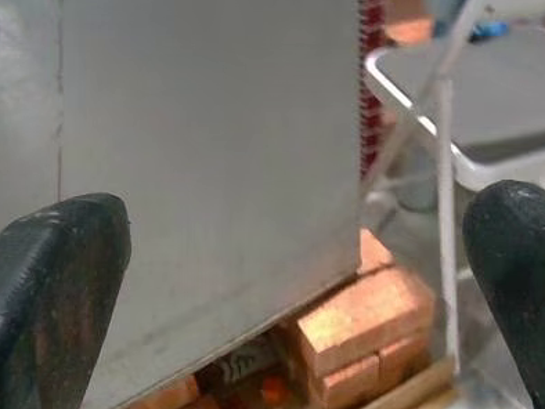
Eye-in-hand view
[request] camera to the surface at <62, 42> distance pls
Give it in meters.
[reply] Roughly 0.456 meters from the viewpoint.
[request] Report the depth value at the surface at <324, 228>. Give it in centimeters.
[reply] Close to 77.5 centimeters.
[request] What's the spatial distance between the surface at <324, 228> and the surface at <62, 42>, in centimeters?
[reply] I'd say 43.3 centimeters.
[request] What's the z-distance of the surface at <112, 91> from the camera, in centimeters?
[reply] Estimated at 50.1 centimeters.
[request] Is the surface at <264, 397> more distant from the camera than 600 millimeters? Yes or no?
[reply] Yes
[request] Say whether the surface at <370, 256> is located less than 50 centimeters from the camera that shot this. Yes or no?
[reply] No
